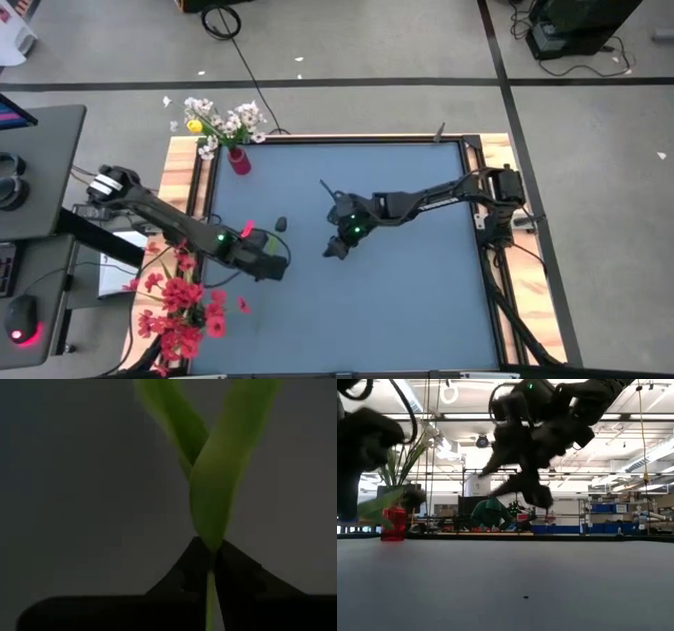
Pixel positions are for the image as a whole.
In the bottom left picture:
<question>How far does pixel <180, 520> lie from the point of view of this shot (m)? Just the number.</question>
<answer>0.145</answer>
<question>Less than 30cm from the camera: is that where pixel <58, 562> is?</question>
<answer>yes</answer>
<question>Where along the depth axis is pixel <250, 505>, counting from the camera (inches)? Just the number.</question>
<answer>6.1</answer>
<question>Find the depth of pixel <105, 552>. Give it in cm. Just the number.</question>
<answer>13.9</answer>
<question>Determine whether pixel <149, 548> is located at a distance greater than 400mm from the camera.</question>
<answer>no</answer>
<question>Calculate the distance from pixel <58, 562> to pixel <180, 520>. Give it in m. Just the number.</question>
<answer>0.074</answer>
